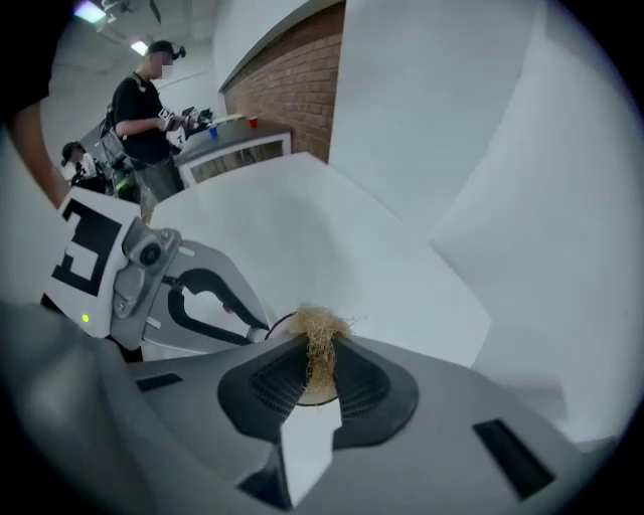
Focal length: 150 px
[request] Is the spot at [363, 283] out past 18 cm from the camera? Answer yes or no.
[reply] Yes
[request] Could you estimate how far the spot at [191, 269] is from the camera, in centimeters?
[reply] Roughly 10.7 cm
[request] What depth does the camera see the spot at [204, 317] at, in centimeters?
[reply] Roughly 20.5 cm
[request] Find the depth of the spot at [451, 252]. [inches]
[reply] Roughly 11.0 in
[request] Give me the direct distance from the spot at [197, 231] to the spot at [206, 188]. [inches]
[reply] Roughly 8.0 in
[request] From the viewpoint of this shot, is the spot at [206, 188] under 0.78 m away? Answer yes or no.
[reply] Yes
